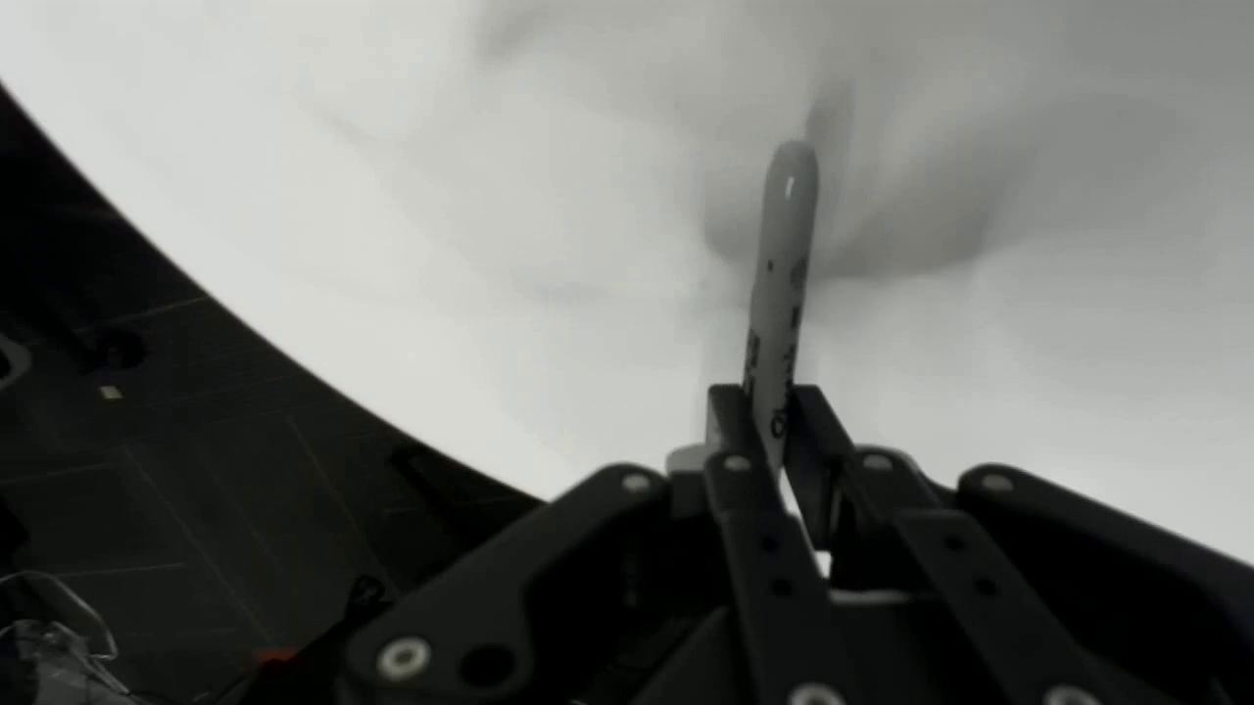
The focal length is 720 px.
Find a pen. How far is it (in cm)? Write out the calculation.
Location: (785, 273)
Edges: (750, 304), (801, 310)
Size in pixels = sqrt((801 - 750)**2 + (310 - 304)**2) = 51 px
Actual size ~ 1.1 cm
Distance = focal length * actual size / size in pixels = 720 * 1.1 / 51 = 15.5 cm
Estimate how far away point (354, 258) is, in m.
0.233
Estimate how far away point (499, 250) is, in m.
0.220
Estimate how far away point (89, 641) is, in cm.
195.5
